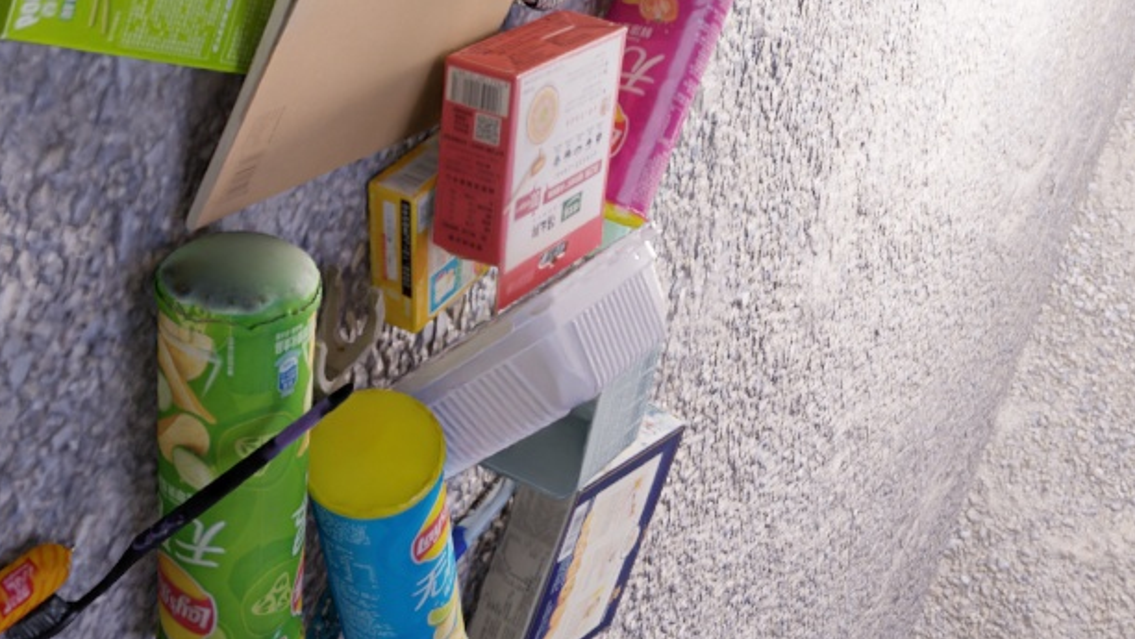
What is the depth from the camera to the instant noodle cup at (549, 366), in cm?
89.1
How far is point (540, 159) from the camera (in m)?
0.851
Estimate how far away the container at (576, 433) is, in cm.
104.2
